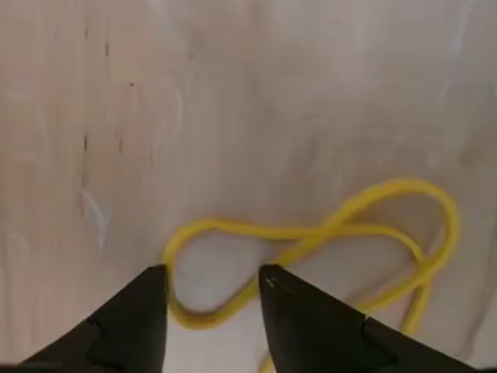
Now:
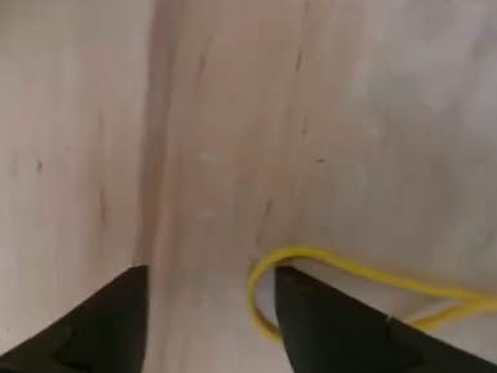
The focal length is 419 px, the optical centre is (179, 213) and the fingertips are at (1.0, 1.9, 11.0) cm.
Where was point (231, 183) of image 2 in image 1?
[42, 121]
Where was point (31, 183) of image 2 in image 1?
out of view
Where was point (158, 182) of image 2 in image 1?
out of view
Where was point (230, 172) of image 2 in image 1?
[38, 108]
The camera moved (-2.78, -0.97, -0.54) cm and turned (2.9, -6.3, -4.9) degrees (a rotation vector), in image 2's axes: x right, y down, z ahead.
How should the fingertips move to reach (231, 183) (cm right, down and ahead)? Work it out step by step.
Same point in image 1: (42, 121)
Lens distortion: small
Corrected for the turn = (42, 121) rotated by (-2.9, 6.3, 4.9) degrees = (100, 136)
Parallax in x = 100 - 231 = -131 px
Pixels from centre = 100 - 179 = -79 px
Depth = (focal length * move right - pixels from centre * move ahead) / parallax = (419 * (-2.78) - (-79) * (-0.54)) / (-131) = (-1164.82 - 42.66) / (-131) = -1207.48 / (-131) = 9.2 cm
Right of the camera = (x - centre x) * depth / focal length = (231 - 179) * 9.2 / 419 = 1.1 cm
Down from the camera = (y - centre y) * depth / focal length = (183 - 213) * 9.2 / 419 = -0.7 cm
From the fingertips = (right, down, depth) - fingertips = (1.1, -0.7, 9.2) - (1.0, 1.9, 11.0) = (0.1, -2.6, -1.8) cm
Would the fingertips close on that exact spot? no
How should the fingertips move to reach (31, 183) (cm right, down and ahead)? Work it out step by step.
Same point in image 1: out of view, so can't triangulate
Depth ≈ 9.9 cm
Right of the camera = (x - centre x) * depth / focal length = (31 - 179) * 9.9 / 419 = -3.5 cm
Down from the camera = (y - centre y) * depth / focal length = (183 - 213) * 9.9 / 419 = -0.7 cm
From the fingertips = (right, down, depth) - fingertips = (-3.5, -0.7, 9.9) - (1.0, 1.9, 11.0) = (-4.5, -2.6, -1.1) cm
Would the fingertips close on that exact spot? no
